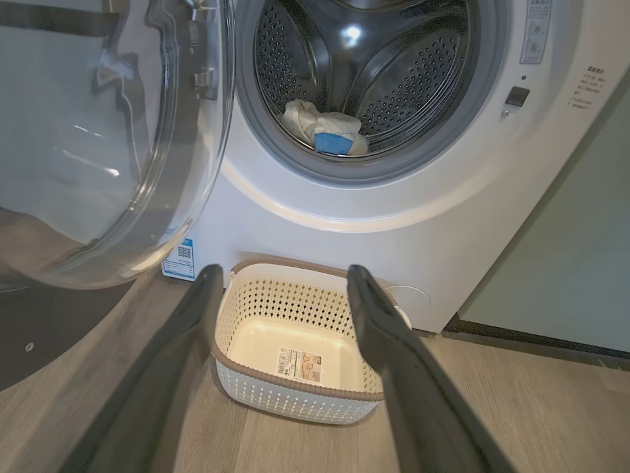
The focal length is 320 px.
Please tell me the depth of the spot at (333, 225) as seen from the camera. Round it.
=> 54 cm
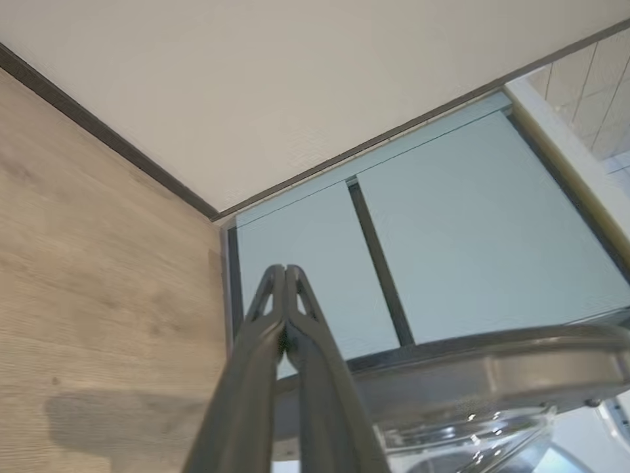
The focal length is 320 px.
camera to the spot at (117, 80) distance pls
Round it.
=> 69 cm
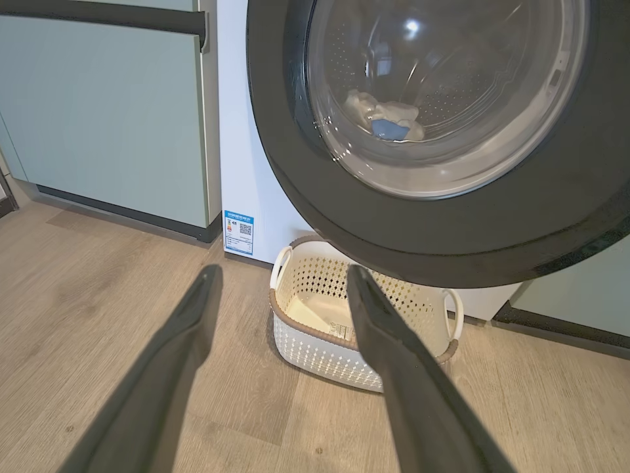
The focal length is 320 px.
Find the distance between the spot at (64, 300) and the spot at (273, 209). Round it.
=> 48 cm
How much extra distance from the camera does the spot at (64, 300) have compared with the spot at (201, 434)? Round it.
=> 15 cm
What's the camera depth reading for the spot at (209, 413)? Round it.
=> 50 cm
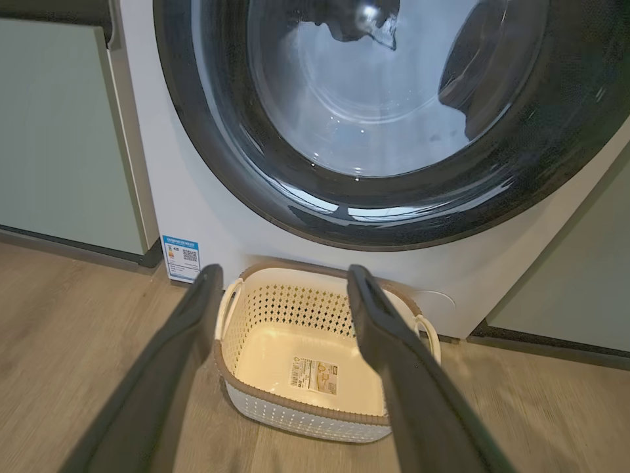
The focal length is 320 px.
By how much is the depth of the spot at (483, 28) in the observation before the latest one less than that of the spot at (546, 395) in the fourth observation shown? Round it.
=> 21 cm
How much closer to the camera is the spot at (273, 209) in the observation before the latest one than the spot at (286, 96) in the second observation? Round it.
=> 17 cm
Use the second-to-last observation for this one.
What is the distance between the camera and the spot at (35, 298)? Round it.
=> 62 cm
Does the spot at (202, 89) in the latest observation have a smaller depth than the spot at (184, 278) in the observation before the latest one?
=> yep
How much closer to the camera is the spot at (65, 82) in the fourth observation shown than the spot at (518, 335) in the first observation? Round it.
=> 31 cm
